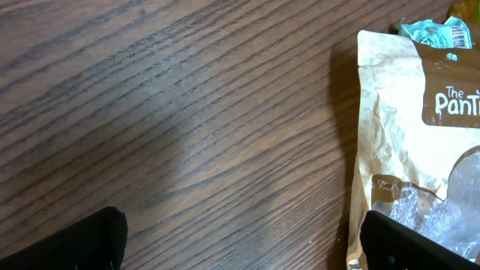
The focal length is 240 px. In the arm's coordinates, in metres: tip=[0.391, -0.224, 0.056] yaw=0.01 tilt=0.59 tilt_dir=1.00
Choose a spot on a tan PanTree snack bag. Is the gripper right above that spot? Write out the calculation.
Tan PanTree snack bag: at (417, 164)
Where the gripper would land: (203, 190)
Offset right in the image ≈ 0.134 m
Offset up in the image ≈ 0.018 m
Image right, in the arm's axes = (cos(yaw), sin(yaw)) = (cos(0.01), sin(0.01)) = (1.000, 0.010)
Image up, in the arm's axes = (-sin(yaw), cos(yaw)) = (-0.010, 1.000)
Move = offset right · image right + offset up · image up = 0.134 · (1.000, 0.010) + 0.018 · (-0.010, 1.000) = (0.134, 0.019) m
New position = tip + move = (0.391, -0.224) + (0.134, 0.019) = (0.525, -0.205) m
Distance to move = √(0.134² + 0.019²) = 0.135 m
Lined up (within 0.02 m)? 0.135 ≥ 0.02, so no
